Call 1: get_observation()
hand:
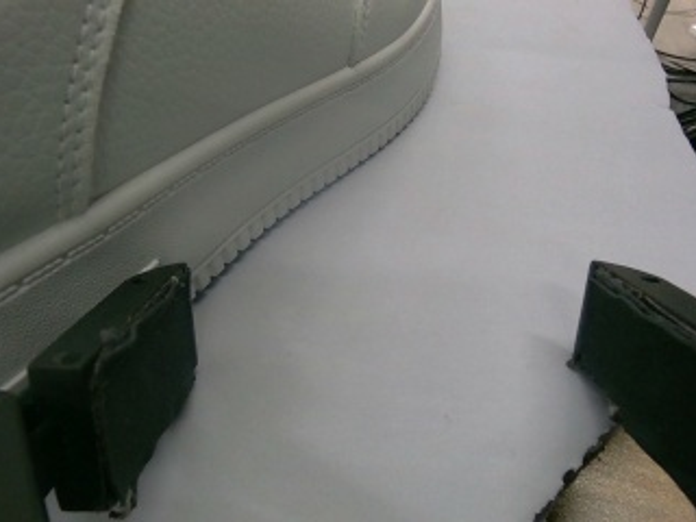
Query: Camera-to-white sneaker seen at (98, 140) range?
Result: roughly 8.0 cm
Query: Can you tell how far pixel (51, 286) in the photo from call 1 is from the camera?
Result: roughly 8.1 cm
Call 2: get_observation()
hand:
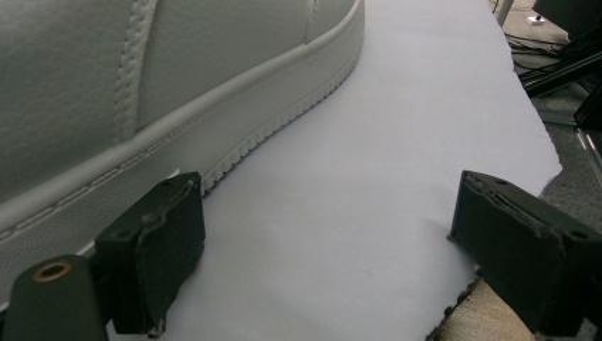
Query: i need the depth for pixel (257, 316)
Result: roughly 8.8 cm
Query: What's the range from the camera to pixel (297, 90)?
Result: roughly 13.8 cm
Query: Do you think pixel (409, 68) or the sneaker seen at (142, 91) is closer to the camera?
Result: the sneaker seen at (142, 91)
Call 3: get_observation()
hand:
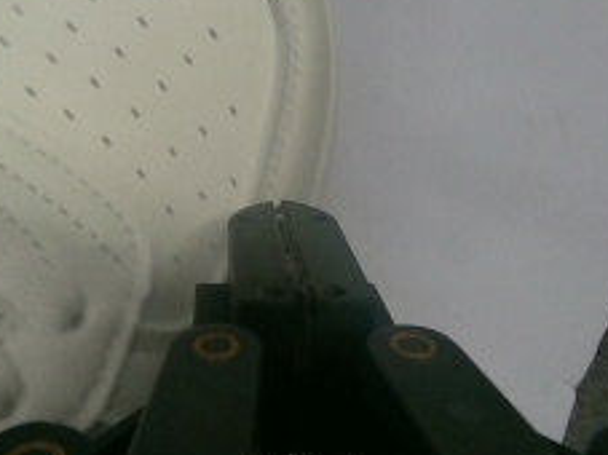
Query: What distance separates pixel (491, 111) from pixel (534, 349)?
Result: roughly 6.9 cm
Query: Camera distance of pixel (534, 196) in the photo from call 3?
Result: roughly 17.6 cm
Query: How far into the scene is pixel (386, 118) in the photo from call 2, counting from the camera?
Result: roughly 14.7 cm
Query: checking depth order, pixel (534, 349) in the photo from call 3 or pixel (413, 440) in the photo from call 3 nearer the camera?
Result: pixel (413, 440) in the photo from call 3
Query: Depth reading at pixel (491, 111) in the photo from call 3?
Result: roughly 17.5 cm
